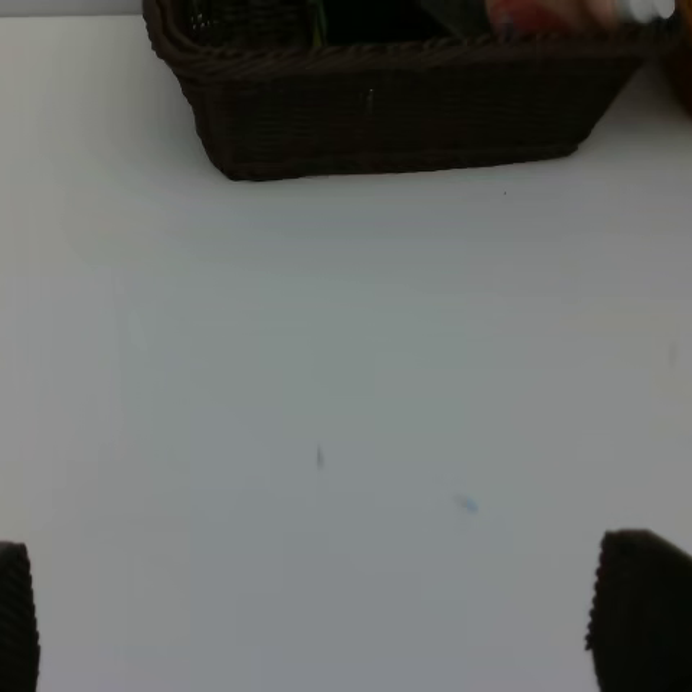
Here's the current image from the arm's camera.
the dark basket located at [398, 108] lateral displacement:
right: 5.9 centimeters
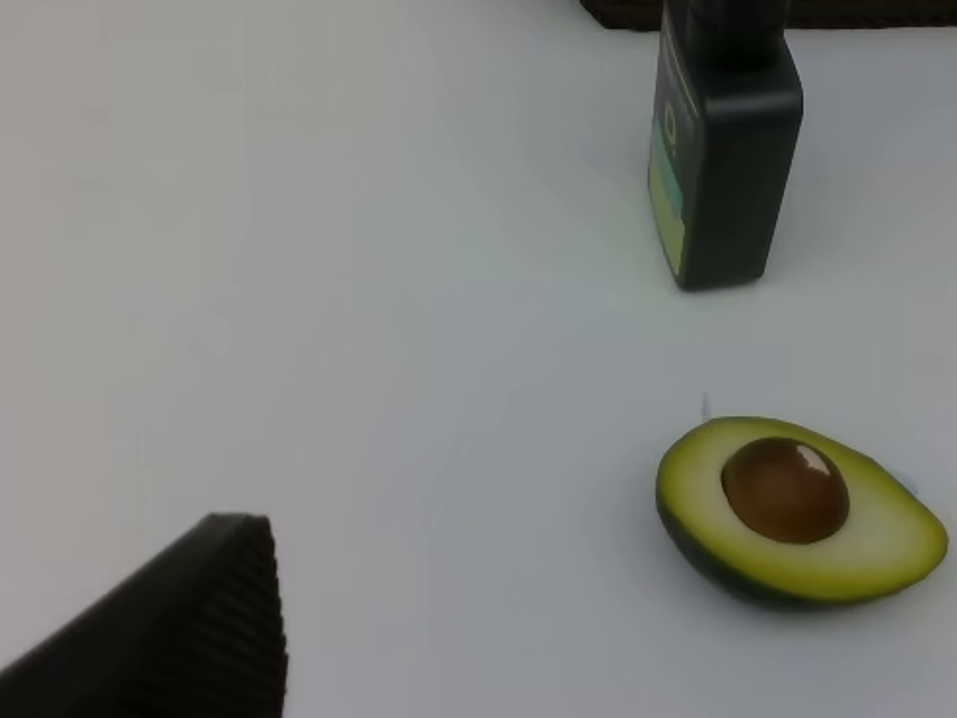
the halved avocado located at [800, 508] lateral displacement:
right: 5.3 centimeters
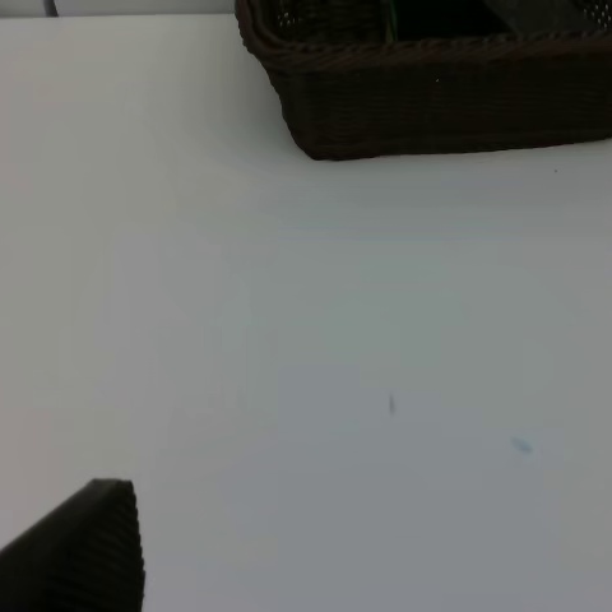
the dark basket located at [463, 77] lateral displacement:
right: 5.8 centimeters
